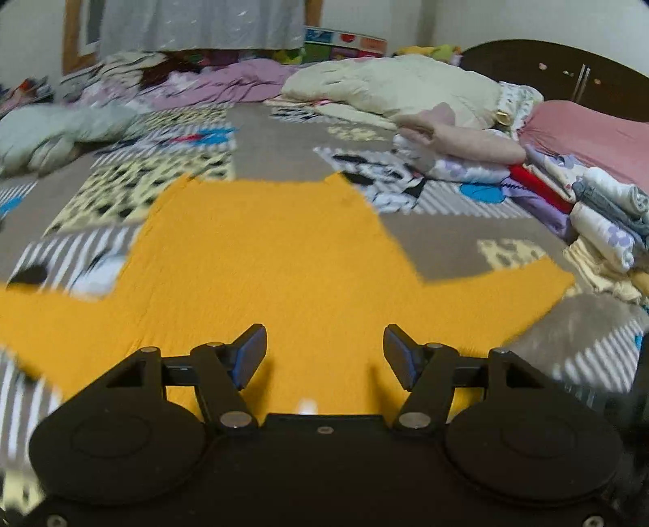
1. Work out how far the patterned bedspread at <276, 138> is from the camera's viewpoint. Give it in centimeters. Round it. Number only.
67
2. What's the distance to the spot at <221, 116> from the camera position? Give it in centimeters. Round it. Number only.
87
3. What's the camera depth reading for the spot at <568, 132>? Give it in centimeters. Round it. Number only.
67
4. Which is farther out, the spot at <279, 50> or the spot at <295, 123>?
spot at <279, 50>
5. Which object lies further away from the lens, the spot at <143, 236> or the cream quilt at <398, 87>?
cream quilt at <398, 87>
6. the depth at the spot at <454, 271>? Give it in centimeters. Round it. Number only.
32
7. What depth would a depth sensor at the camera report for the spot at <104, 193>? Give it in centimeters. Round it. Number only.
39
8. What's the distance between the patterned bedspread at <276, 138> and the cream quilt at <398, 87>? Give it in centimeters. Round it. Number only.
47
